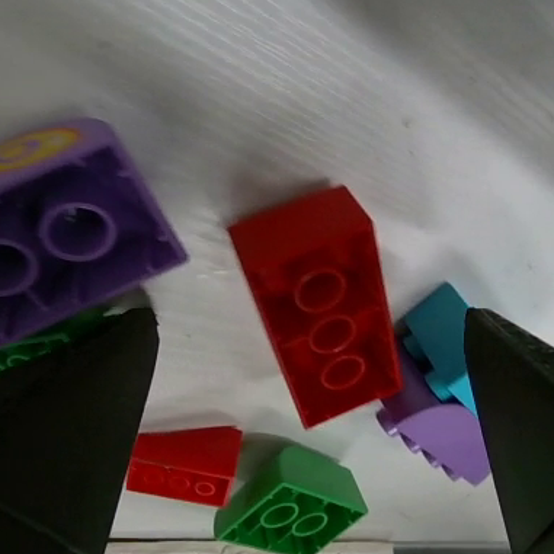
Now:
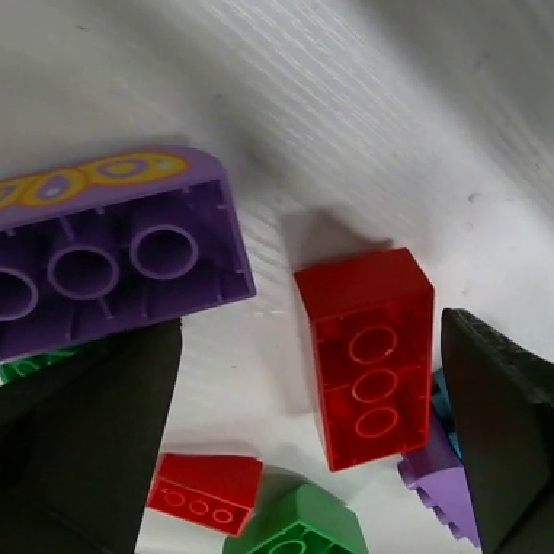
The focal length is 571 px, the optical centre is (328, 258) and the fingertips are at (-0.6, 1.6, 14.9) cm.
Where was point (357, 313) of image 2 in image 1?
[297, 261]
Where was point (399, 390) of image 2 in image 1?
[360, 335]
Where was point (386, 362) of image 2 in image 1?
[339, 308]
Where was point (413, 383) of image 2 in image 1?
[374, 326]
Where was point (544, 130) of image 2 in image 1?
[471, 38]
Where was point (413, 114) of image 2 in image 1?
[323, 37]
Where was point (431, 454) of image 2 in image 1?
[407, 397]
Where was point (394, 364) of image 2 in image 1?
[349, 309]
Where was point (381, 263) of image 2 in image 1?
[318, 205]
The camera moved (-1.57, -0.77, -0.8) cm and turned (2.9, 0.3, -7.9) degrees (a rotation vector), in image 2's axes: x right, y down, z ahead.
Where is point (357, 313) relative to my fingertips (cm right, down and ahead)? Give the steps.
In image 1: (297, 261)
Lens distortion: small
With the camera's turn undone = (297, 261) rotated by (-2.9, -0.3, 7.9) degrees = (292, 285)
Parallax in x = 292 - 357 = -65 px
Pixels from centre = 292 - 328 = -36 px
Depth = (focal length · move right - pixels from centre · move ahead) / parallax = (571 · (-1.57) - (-36) · (-0.8)) / (-65) = (-896.47 - 28.8) / (-65) = -925.27 / (-65) = 14.2 cm
Right of the camera = (x - centre x) · depth / focal length = (357 - 328) · 14.2 / 571 = 0.7 cm
Down from the camera = (y - centre y) · depth / focal length = (313 - 258) · 14.2 / 571 = 1.4 cm
Offset = (right, down, depth) - fingertips = (0.7, 1.4, 14.2) - (-0.6, 1.6, 14.9) = (1.3, -0.2, -0.7) cm
Between the fingers? yes
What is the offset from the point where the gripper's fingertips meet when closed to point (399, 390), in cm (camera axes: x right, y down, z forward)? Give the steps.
In image 1: (360, 335)
Lens distortion: small
With the camera's turn undone = (360, 335) rotated by (-2.9, -0.3, 7.9) degrees = (344, 368)
Parallax in x = 344 - 399 = -55 px
Pixels from centre = 344 - 328 = 16 px
Depth = (focal length · move right - pixels from centre · move ahead) / parallax = (571 · (-1.57) - 16 · (-0.8)) / (-55) = (-896.47 - (-12.8)) / (-55) = -883.67 / (-55) = 16.1 cm
Right of the camera = (x - centre x) · depth / focal length = (399 - 328) · 16.1 / 571 = 2.0 cm
Down from the camera = (y - centre y) · depth / focal length = (390 - 258) · 16.1 / 571 = 3.7 cm
Offset = (right, down, depth) - fingertips = (2.0, 3.7, 16.1) - (-0.6, 1.6, 14.9) = (2.6, 2.1, 1.2) cm
Between the fingers? no
